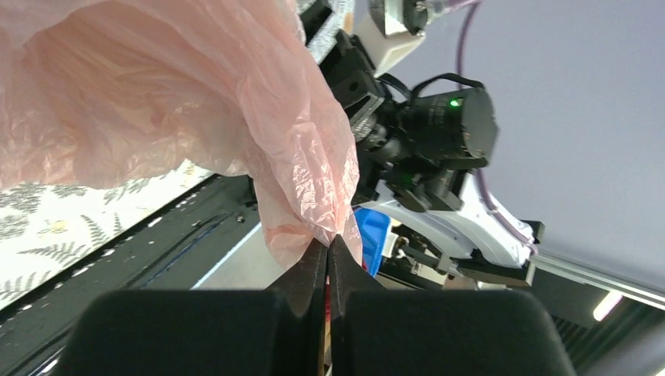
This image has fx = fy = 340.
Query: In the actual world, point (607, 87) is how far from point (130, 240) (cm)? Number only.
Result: 73.3
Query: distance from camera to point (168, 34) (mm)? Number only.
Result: 136
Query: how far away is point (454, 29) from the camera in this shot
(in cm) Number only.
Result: 62.2
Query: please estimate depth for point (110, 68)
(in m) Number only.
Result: 0.160
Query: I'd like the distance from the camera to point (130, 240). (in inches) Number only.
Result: 12.2
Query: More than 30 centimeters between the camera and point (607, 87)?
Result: yes
